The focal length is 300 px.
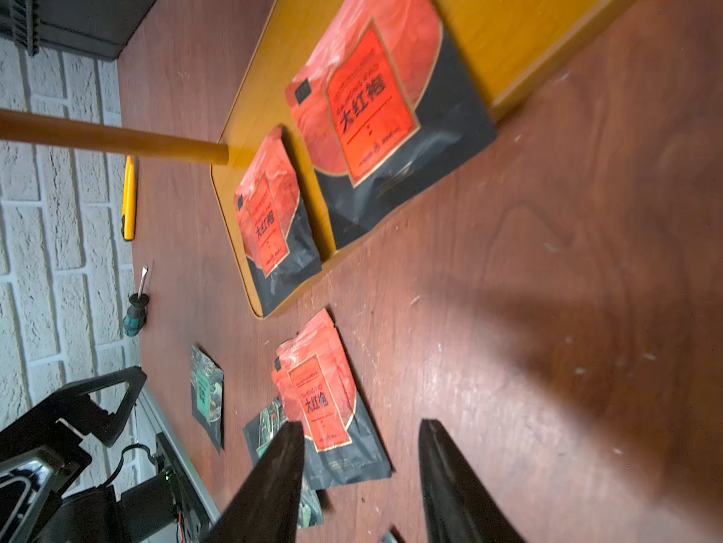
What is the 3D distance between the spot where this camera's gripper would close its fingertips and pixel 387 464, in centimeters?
7.7

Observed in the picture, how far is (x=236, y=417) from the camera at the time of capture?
0.963 feet

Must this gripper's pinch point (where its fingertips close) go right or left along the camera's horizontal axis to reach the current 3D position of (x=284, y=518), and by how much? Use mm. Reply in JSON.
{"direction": "left", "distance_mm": 20}

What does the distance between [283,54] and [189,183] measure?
0.20 meters

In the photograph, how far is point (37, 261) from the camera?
539mm

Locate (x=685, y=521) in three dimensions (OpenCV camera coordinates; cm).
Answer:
(8.9, 6.4, 8.4)

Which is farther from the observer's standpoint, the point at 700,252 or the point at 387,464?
the point at 387,464

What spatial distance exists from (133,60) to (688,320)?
0.61m

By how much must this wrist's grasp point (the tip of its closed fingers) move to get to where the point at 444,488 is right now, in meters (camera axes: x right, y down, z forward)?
(0.018, -0.002, -0.025)

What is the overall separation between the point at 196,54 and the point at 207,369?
0.29 metres

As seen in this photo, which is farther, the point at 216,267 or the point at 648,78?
the point at 216,267

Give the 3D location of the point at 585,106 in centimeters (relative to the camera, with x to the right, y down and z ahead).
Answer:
(6.5, -4.5, 8.7)

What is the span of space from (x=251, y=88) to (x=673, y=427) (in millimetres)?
241

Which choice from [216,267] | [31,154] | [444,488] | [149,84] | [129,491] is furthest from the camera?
[31,154]

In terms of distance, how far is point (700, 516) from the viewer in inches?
3.21

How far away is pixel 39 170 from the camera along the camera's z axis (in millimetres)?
522

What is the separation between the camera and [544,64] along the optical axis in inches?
3.45

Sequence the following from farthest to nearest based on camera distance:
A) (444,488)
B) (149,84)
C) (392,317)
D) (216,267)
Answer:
1. (149,84)
2. (216,267)
3. (392,317)
4. (444,488)

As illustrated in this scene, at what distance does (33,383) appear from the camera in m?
0.56

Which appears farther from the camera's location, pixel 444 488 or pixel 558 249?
pixel 558 249

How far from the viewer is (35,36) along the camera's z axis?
0.40m

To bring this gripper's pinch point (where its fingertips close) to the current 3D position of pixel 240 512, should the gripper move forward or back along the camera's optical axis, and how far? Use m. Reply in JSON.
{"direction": "back", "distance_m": 0.034}

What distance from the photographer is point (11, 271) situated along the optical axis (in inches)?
20.37

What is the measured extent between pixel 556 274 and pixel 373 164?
0.08 meters

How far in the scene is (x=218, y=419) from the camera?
12.57 inches

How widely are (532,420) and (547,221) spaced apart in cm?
6.5

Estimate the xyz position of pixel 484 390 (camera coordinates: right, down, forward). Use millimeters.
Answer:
(48, 43, 119)
